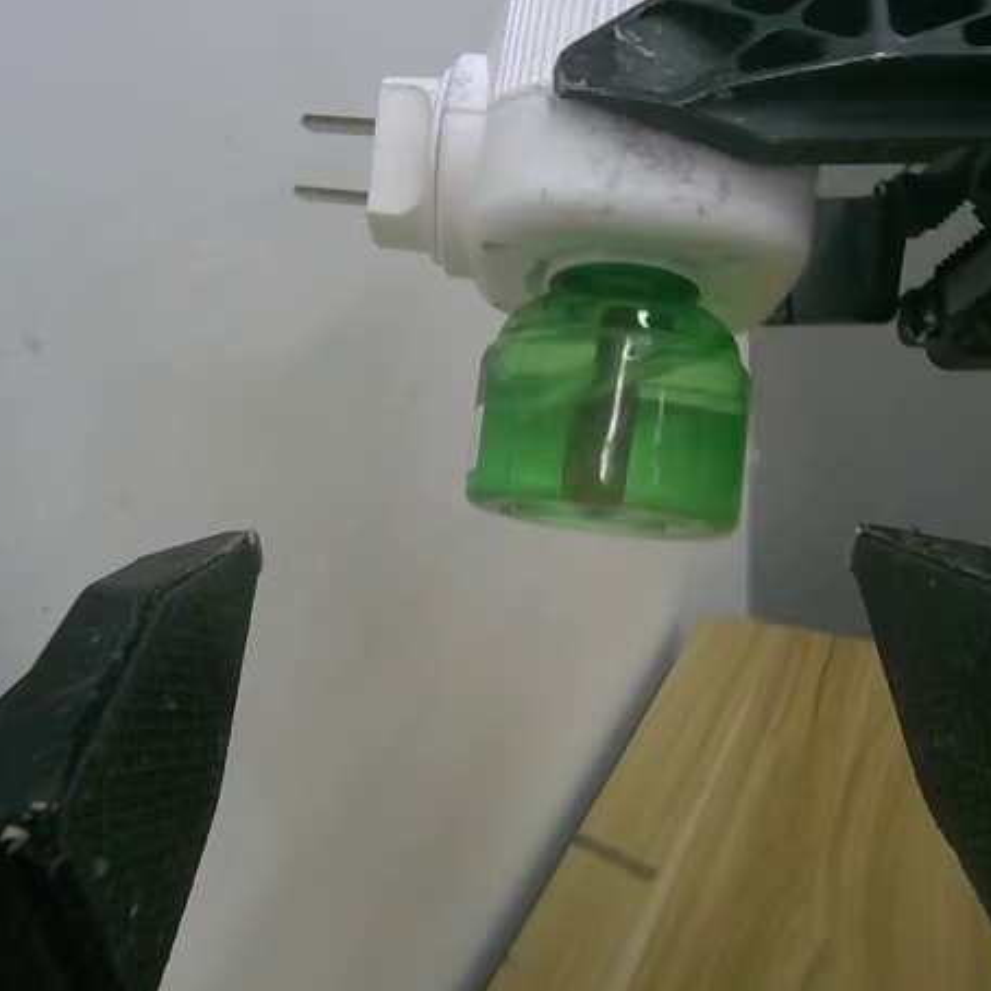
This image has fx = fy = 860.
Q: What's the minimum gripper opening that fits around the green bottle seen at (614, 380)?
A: The width across the green bottle seen at (614, 380) works out to 3.9 cm.
